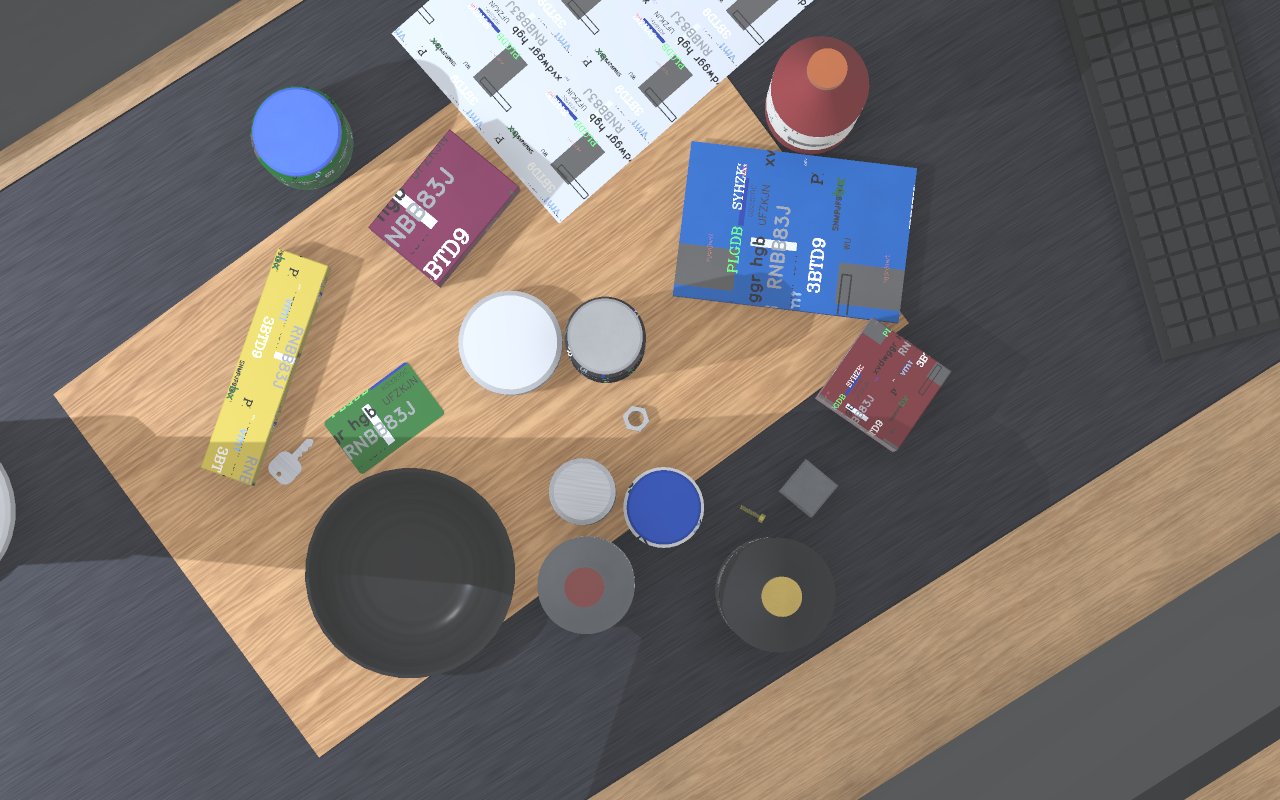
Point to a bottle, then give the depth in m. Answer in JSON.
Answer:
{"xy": [816, 94], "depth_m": 3.183}

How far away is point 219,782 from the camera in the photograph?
341.3 cm

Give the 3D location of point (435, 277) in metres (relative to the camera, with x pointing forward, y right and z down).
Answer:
(3.379, -0.167, -0.100)

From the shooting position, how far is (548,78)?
342.9cm

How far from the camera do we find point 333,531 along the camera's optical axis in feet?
11.134

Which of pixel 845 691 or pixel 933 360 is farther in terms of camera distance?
pixel 845 691

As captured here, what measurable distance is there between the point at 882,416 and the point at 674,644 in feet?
0.849

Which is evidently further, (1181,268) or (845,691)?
(845,691)

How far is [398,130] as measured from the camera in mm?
3430

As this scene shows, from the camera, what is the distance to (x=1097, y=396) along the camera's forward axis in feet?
11.233

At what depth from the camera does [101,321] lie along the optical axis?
3.425 meters

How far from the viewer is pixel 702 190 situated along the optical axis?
11.198 ft

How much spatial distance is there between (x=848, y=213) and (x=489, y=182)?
0.974 feet

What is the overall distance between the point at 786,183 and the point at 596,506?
1.086ft

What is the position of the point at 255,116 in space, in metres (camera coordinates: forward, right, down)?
(3.320, -0.308, -0.227)

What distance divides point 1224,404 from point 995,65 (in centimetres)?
87.8

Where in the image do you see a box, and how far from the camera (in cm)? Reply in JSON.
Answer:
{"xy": [266, 367], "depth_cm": 338.7}

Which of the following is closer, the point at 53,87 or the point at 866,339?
the point at 866,339

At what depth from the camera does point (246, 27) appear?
13.842 feet
